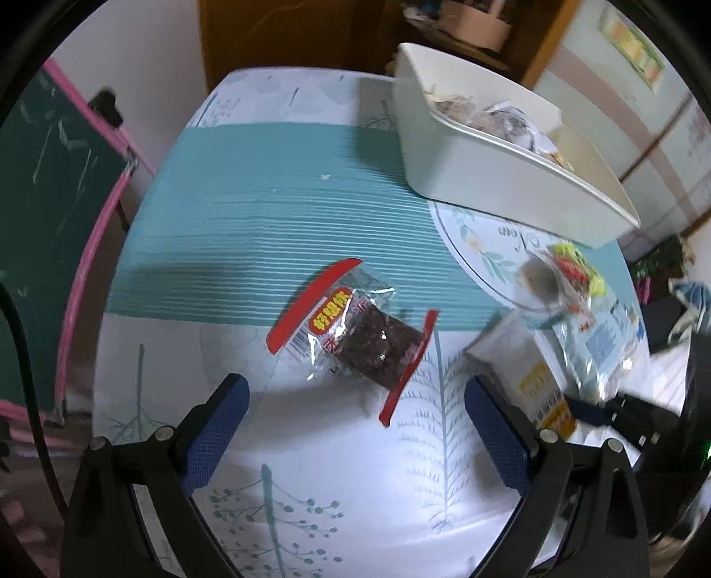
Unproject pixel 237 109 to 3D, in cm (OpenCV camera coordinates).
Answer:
(-14.3, -23.7, 25.3)

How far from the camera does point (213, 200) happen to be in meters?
0.197

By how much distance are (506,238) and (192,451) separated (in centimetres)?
27.9

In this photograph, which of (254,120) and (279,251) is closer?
(279,251)

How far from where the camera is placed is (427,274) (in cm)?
19.9

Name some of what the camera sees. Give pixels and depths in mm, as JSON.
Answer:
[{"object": "red-edged snack", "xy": [351, 333], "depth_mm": 158}]

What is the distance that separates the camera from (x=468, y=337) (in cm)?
18.5

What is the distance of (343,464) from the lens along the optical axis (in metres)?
0.143

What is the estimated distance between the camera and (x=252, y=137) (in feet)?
0.765

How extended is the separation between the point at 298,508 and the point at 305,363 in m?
0.094

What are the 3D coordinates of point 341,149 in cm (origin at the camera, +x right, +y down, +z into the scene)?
(-1.1, -15.0, 24.0)

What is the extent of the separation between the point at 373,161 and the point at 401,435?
0.234 m

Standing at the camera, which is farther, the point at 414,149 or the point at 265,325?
the point at 414,149

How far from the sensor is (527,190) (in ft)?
0.629

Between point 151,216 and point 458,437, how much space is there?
29.8 cm

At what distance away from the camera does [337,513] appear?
129mm

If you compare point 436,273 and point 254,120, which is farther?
point 254,120

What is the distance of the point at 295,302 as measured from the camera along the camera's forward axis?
176mm
